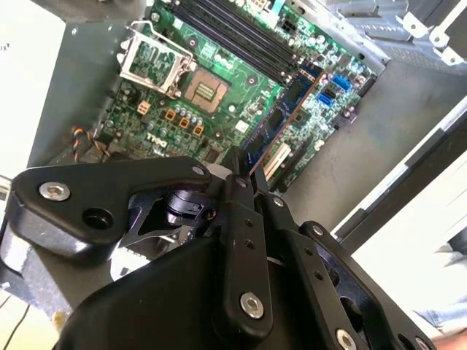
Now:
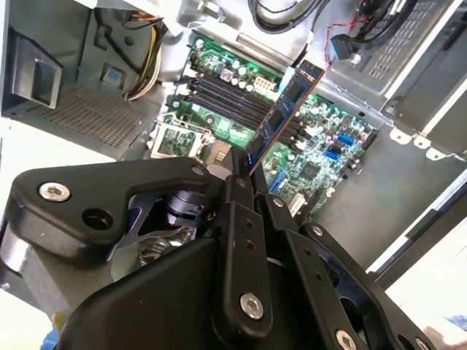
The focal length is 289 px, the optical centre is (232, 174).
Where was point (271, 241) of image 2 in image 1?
on the gripper
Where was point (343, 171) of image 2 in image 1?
[335, 121]
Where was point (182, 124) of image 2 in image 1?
[161, 40]
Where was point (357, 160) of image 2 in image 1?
[351, 108]
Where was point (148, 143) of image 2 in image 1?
[118, 56]
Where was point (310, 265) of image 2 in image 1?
on the gripper
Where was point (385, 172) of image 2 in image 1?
[382, 116]
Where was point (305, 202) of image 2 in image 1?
[290, 153]
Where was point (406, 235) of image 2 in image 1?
[406, 163]
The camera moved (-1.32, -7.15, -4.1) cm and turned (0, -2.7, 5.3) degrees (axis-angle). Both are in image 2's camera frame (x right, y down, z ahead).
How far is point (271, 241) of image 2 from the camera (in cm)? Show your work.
In image 1: it moves with the camera, so can't triangulate
Estimated depth ≈ 10.4 cm
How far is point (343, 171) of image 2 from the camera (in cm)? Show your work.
In image 1: (335, 121)
Lens distortion: small
With the camera's turn undone = (335, 121) rotated by (0, 2.7, -5.3) degrees = (345, 110)
Disparity in y = 110 - 171 = -61 px
Pixels from centre = 110 - 174 = -64 px
Depth = (focal length · move down - pixels from centre · move ahead) / disparity = (289 · (-7.15) - (-64) · (-4.1)) / (-61) = (-2066.35 - 262.4) / (-61) = -2328.75 / (-61) = 38.2 cm
